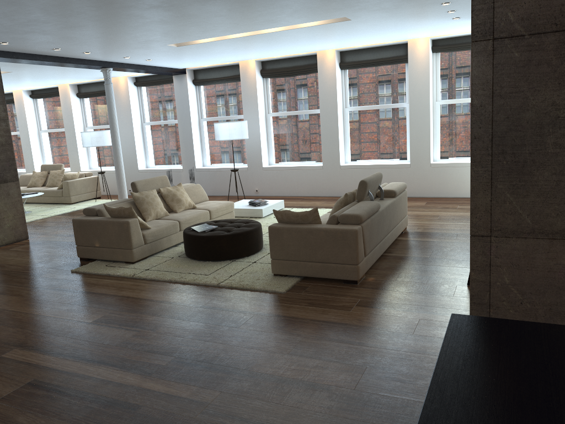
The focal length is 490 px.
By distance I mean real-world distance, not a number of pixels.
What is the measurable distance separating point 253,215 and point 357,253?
158 inches

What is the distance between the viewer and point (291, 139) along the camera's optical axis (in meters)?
11.0

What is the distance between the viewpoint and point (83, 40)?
6978 millimetres

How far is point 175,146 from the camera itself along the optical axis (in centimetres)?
1241

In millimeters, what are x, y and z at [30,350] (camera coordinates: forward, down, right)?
(3993, 1128, -2060)

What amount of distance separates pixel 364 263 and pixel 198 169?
24.5 ft

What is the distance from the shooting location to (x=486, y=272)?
266 centimetres

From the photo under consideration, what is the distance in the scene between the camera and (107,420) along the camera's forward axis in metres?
2.95

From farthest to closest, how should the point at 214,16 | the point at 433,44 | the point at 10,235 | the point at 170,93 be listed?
the point at 170,93 → the point at 433,44 → the point at 10,235 → the point at 214,16

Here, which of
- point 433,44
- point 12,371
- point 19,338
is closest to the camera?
point 12,371

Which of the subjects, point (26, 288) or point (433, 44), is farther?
point (433, 44)

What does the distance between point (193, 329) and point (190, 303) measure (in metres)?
0.64

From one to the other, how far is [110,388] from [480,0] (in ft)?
10.6

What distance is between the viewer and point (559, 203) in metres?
2.45

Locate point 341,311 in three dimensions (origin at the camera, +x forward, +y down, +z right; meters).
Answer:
(4.35, 0.89, 0.53)

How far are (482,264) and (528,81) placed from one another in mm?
971

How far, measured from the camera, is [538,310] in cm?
259

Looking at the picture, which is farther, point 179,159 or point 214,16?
point 179,159

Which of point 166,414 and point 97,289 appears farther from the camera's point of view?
point 97,289

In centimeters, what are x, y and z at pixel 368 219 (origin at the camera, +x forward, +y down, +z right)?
(530, 8, 94)

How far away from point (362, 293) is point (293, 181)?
6273 millimetres

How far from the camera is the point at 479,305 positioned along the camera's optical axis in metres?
2.71

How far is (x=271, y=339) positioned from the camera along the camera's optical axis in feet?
12.7
